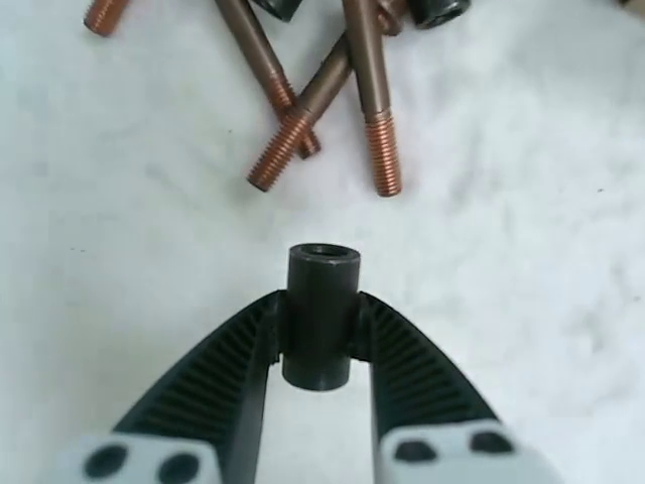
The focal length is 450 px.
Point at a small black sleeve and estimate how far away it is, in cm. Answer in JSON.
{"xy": [323, 264], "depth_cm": 11.9}
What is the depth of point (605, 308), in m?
0.163
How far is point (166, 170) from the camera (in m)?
0.171
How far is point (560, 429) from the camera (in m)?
0.173
